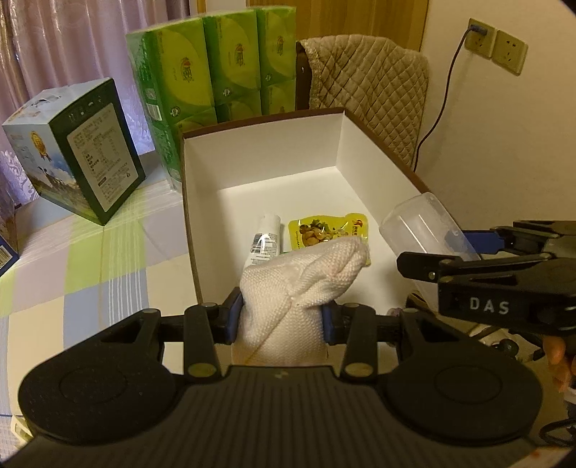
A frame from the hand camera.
Would the green tissue packs at (x=216, y=72) be more than 24 centimetres from the camera in this shot? Answer yes or no.
yes

At which pixel can you see a yellow snack packet, and how far away, in centimeters?
(x=324, y=229), 35.1 centimetres

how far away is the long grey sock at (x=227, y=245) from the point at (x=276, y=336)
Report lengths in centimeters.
I can't spot any long grey sock.

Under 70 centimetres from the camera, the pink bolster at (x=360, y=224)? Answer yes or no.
I'd need a view that shows the pink bolster, and this one doesn't.

